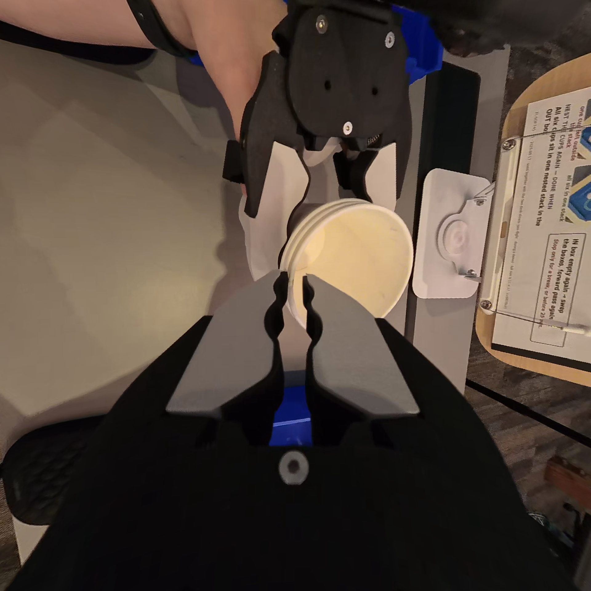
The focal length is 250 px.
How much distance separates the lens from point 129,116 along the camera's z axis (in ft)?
0.922

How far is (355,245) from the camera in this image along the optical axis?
0.191m

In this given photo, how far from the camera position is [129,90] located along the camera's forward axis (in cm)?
27.7

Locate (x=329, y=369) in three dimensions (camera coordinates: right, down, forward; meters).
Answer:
(0.010, 0.022, 0.074)

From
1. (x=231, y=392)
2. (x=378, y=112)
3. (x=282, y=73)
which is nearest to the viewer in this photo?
(x=231, y=392)

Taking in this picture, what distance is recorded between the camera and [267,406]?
0.231ft

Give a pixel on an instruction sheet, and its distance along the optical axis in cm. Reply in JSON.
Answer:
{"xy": [543, 223], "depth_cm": 28.2}

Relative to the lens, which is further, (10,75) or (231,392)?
(10,75)

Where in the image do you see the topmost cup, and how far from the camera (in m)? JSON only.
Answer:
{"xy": [351, 252], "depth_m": 0.195}

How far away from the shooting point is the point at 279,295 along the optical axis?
11.0 centimetres

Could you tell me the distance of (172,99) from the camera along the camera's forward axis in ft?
0.958

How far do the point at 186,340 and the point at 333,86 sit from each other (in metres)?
0.137

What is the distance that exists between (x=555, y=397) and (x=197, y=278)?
115.76 inches

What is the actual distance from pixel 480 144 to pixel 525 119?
193mm

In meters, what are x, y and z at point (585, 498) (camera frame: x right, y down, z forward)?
(2.220, 1.551, 1.898)

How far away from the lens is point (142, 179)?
11.58 inches

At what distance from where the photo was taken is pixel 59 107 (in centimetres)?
26.1

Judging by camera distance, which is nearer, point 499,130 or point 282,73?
point 282,73

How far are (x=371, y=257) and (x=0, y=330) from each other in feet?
1.305
